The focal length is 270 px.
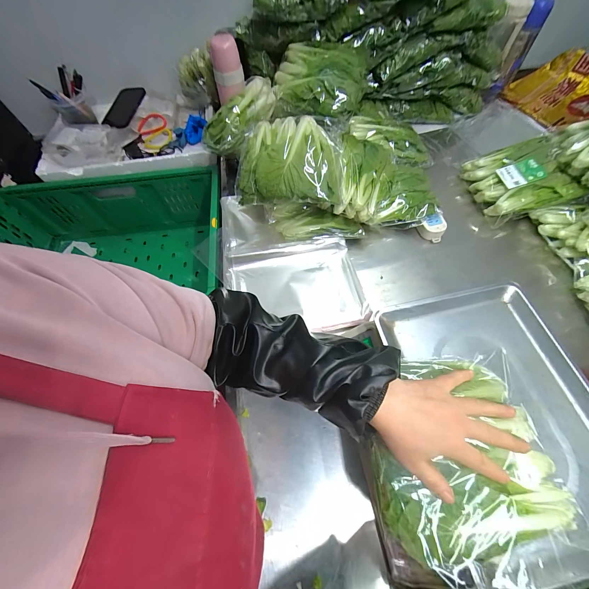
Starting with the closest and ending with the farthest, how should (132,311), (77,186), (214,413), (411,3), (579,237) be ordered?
(132,311) → (214,413) → (579,237) → (411,3) → (77,186)

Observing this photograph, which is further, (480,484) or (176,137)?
(176,137)

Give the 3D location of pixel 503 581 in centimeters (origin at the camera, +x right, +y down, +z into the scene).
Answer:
(19.5, 26.8, 25.7)

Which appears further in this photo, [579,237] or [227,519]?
[579,237]

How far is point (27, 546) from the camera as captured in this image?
0.438 feet

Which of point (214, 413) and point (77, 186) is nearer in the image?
point (214, 413)

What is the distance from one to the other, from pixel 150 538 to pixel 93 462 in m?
0.063

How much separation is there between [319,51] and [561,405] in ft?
2.572

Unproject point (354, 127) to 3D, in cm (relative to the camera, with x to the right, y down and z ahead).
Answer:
(14.2, -39.3, 64.8)

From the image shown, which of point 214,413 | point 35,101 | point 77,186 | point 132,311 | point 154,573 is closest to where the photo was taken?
point 154,573

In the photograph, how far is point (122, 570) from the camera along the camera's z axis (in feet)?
0.524

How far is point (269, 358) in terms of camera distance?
0.999 ft

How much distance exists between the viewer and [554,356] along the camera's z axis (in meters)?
0.391

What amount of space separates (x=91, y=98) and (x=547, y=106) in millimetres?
1311

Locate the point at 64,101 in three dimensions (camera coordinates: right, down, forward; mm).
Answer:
(-593, -498, 710)

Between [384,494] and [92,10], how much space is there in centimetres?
111.6

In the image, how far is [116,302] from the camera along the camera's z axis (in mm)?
217

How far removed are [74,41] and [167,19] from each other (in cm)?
29.0

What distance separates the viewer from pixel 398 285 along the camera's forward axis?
56.8cm

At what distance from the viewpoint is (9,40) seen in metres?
0.727

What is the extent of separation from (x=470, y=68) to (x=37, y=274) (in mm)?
991

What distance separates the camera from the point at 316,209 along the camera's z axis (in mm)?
573

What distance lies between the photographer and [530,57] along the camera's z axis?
836 mm
